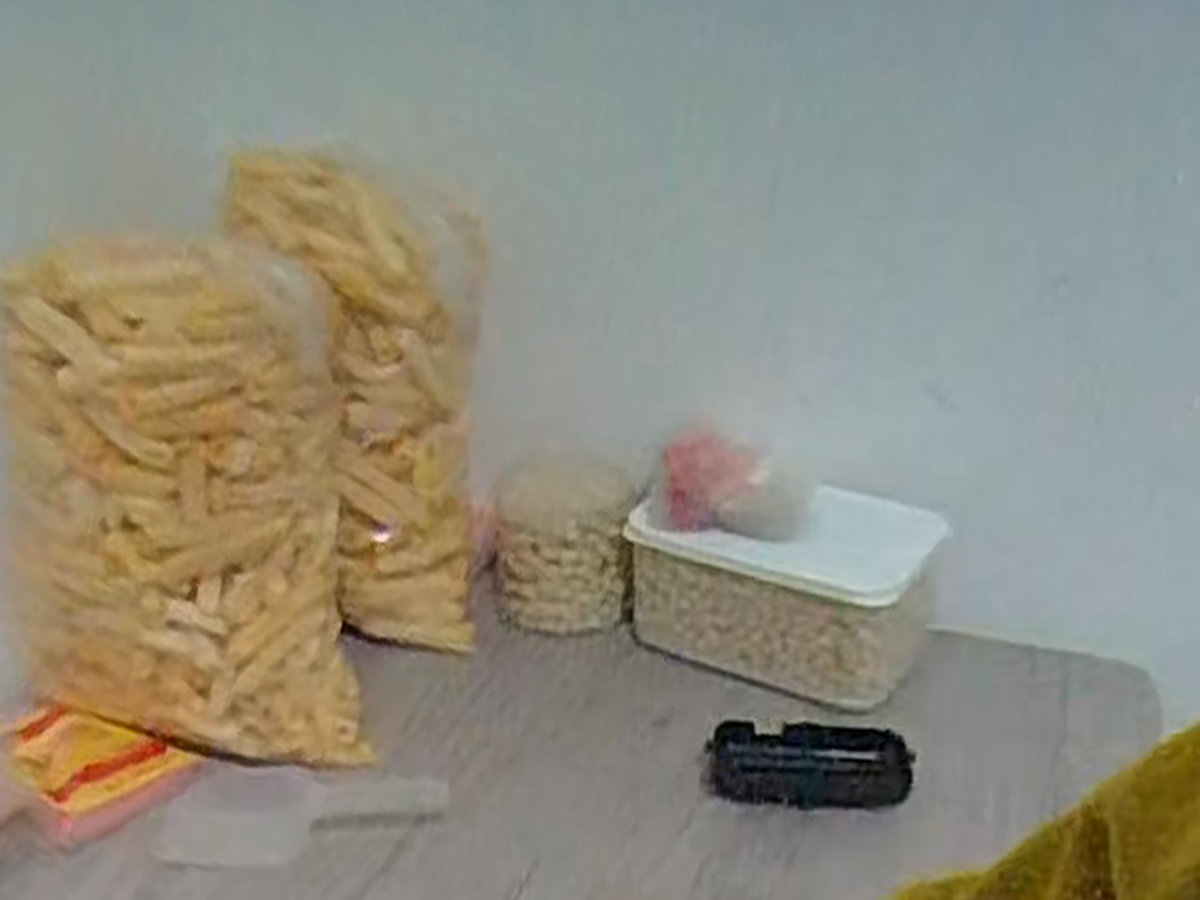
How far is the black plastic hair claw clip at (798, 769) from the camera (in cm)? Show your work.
Edges: (708, 762), (913, 769)
True size ≈ 11.8 cm
Apparent size = √((913 - 708)² + (769 - 762)²) = 205 px
Focal length ≈ 1370 px
Distance from the camera = focal length · true size / apparent size = 1370 · 11.8 / 205 = 78.9 cm
